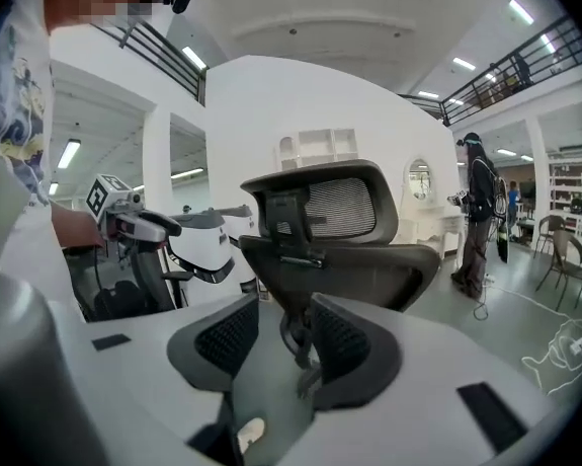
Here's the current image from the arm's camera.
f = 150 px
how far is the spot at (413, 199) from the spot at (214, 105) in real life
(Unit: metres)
3.25 m
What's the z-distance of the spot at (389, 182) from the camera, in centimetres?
176 cm
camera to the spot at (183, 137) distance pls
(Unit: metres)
2.15 m
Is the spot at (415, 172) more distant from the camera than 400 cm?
no
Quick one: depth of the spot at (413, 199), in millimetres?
1771 mm
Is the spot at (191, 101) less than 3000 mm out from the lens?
yes
